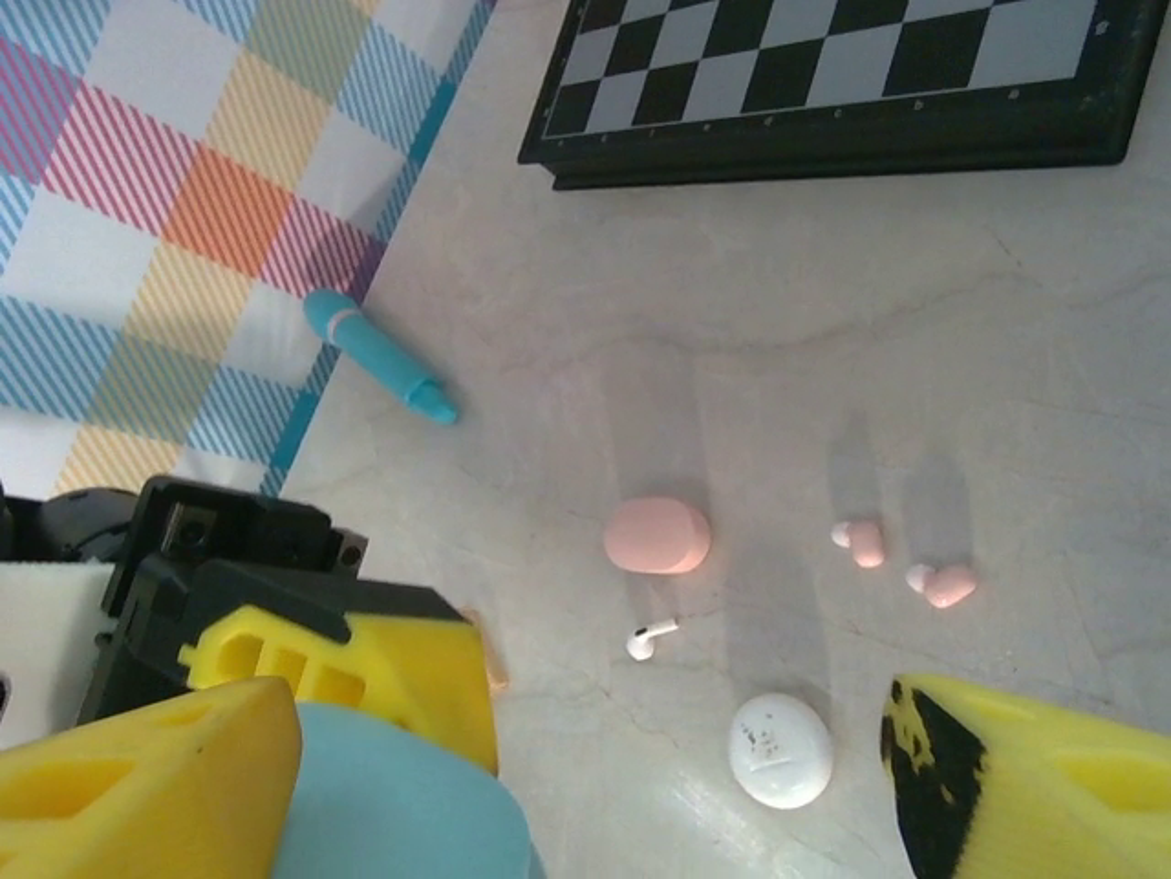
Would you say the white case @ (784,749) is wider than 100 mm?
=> No.
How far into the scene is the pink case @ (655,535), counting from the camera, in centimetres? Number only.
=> 39
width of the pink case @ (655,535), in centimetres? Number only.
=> 4
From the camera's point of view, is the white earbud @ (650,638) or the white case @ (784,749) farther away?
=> white earbud
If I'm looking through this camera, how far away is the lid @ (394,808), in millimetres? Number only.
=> 96
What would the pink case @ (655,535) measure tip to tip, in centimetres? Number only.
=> 6
